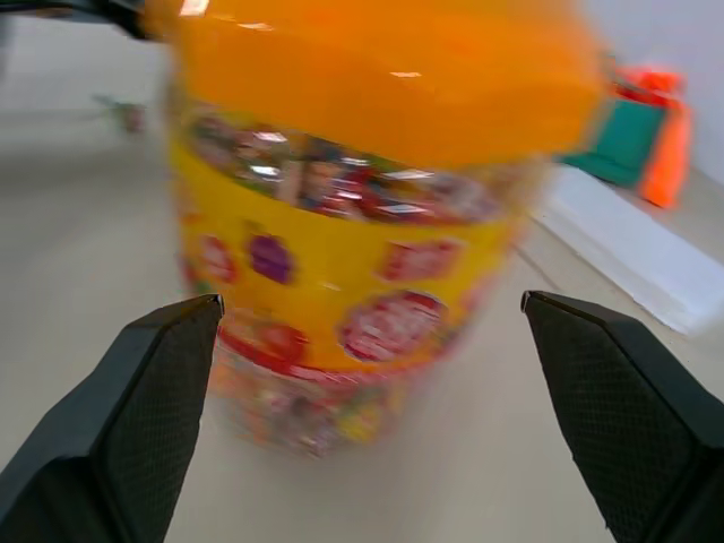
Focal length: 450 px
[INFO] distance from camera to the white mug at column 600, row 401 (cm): can't see any white mug
[INFO] yellow printed label pixel: column 339, row 294
